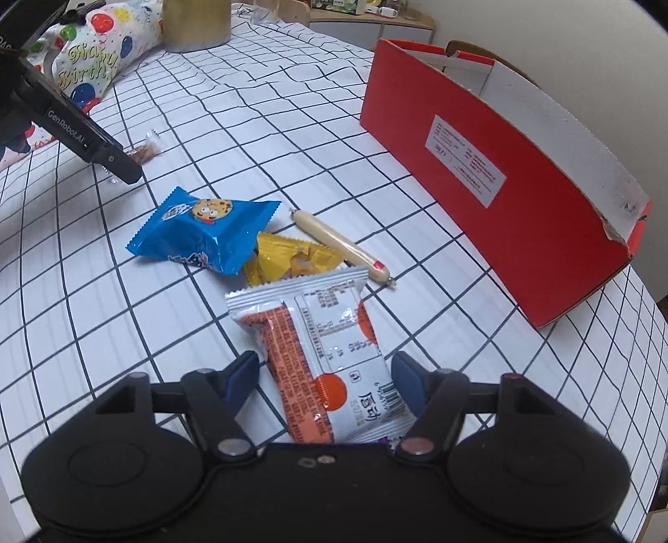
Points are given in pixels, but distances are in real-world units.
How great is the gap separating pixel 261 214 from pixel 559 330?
0.26 m

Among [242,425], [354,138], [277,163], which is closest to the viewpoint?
[242,425]

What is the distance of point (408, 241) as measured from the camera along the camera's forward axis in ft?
0.77

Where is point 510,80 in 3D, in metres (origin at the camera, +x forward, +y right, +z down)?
(0.294, 0.244, -0.273)

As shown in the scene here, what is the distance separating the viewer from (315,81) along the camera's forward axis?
0.37m

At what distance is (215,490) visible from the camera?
44mm

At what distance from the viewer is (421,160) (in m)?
0.26

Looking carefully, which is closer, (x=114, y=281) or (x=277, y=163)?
(x=114, y=281)

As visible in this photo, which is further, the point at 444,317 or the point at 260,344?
the point at 444,317

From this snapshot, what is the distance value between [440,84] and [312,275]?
0.598 feet

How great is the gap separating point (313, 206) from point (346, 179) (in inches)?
1.87

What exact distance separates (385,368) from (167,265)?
0.515 ft

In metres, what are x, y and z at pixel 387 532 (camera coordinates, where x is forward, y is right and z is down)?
(0.036, 0.009, 0.038)

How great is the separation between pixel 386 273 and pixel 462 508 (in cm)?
17.2

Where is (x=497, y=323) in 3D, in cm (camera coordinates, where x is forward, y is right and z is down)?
(20.7, 12.8, 2.9)

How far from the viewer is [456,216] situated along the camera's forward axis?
25.0 centimetres

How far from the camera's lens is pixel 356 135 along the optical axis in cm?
30.4

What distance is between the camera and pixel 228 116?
299 millimetres

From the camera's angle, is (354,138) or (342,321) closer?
(342,321)

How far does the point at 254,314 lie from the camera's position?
139 mm

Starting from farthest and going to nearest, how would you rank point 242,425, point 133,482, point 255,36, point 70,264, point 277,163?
point 255,36 → point 277,163 → point 70,264 → point 242,425 → point 133,482

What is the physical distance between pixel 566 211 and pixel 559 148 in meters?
0.23

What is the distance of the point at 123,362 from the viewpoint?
0.15 metres
